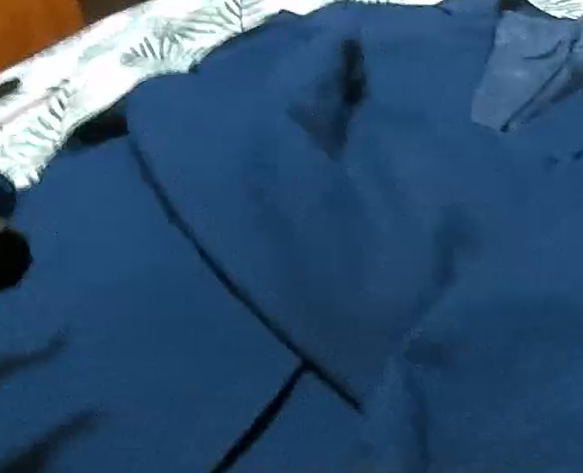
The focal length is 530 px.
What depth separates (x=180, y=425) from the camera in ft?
0.458

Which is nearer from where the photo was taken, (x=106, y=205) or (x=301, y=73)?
(x=106, y=205)

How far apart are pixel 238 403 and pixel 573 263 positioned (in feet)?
0.363

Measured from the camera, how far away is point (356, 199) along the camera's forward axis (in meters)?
0.207

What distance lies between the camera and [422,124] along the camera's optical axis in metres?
0.257

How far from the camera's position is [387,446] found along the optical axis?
112 millimetres

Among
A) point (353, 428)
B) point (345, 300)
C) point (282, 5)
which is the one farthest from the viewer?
point (282, 5)

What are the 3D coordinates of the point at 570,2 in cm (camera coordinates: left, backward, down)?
(-25.9, -44.1, -24.9)

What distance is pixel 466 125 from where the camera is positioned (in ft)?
0.819

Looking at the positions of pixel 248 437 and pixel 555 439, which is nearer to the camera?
pixel 555 439

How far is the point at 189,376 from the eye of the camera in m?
0.154

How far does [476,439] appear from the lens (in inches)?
4.47

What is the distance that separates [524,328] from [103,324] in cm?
14.1

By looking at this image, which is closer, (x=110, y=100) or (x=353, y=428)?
(x=353, y=428)

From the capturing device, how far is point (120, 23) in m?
0.673

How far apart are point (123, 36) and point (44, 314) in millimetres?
494

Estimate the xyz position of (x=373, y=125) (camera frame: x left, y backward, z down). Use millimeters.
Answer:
(-39, -262, -56)

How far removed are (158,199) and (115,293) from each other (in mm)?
62

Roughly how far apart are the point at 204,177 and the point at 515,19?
0.286 meters

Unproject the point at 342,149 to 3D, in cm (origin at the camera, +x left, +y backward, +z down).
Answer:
(-2.3, -24.7, -4.1)

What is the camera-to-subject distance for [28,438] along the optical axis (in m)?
0.146

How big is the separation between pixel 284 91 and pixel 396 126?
6.9 centimetres

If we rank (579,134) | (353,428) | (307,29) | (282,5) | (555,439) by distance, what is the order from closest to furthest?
(555,439)
(353,428)
(579,134)
(307,29)
(282,5)
